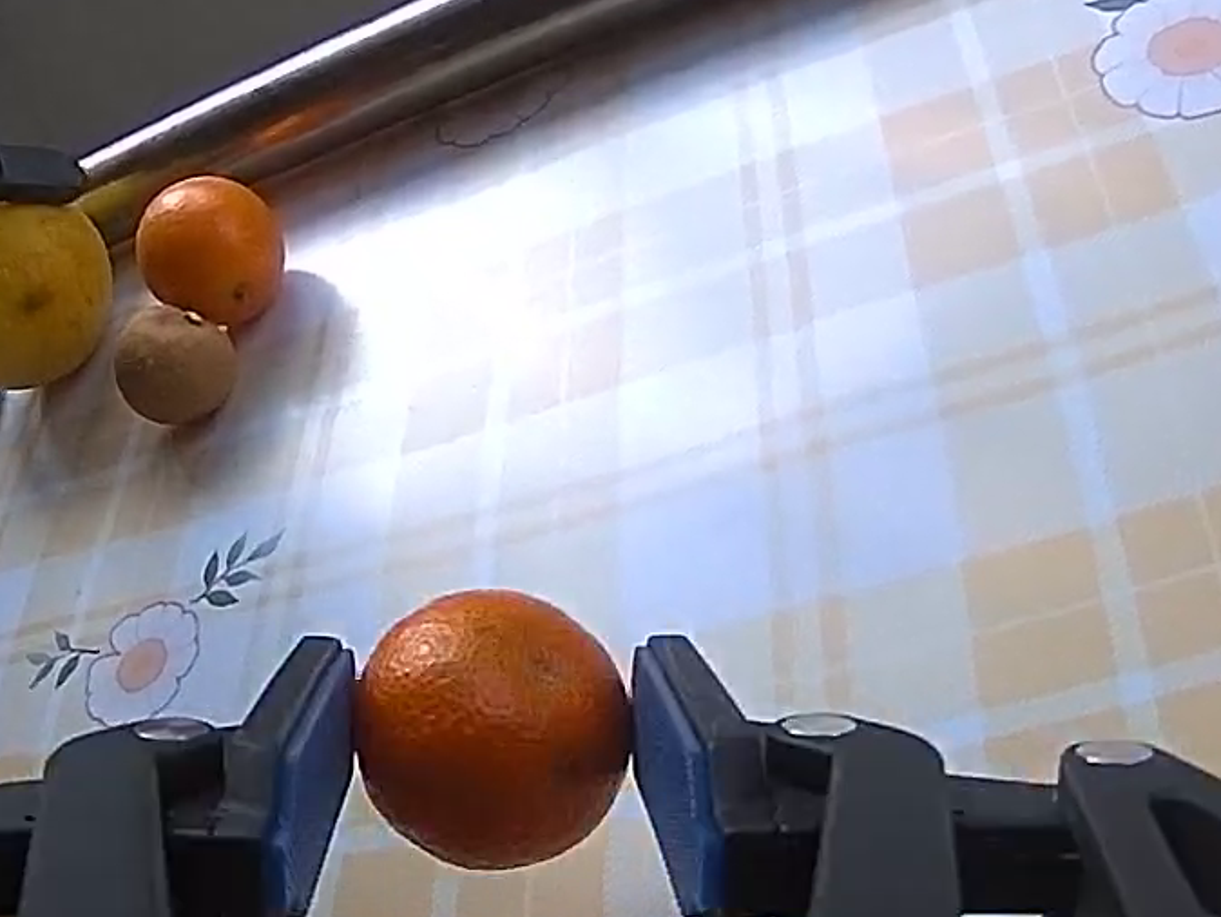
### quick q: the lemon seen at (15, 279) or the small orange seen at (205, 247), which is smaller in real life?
small orange

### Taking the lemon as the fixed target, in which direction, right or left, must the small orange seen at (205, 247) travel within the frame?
left

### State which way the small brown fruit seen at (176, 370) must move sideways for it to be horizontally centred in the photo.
right

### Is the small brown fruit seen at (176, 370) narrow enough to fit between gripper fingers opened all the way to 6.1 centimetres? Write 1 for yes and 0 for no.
1

